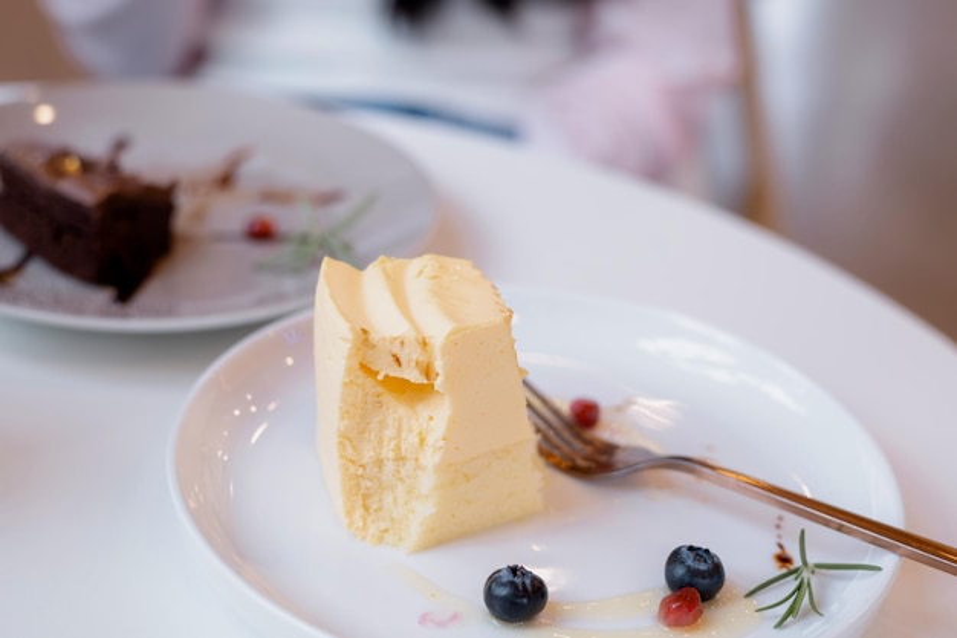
[INFO] the slice of cheesecake near (419, 401) measured width: 5.4 centimeters.
[INFO] farther target (the blueberry near (514, 594), the fork tines near (564, 435)): The fork tines.
[INFO] breadth of the blueberry near (514, 594): 1.5 centimeters.
[INFO] the fork tines near (564, 435) to the rosemary sprig near (803, 583) dist: 9.0 centimeters.
